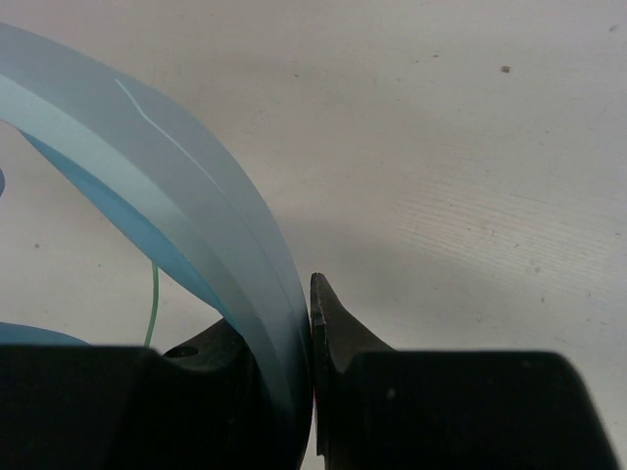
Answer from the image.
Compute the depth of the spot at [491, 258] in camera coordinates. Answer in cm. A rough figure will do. Roughly 30 cm
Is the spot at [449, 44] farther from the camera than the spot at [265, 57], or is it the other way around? The spot at [265, 57]
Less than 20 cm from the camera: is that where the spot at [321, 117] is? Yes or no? No
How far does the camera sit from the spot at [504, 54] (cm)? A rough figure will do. Roughly 30 cm
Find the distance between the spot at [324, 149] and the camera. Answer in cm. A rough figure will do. Roughly 34 cm
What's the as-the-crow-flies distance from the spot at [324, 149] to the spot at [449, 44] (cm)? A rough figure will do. Roughly 13 cm
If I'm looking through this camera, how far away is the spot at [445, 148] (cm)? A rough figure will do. Roughly 31 cm
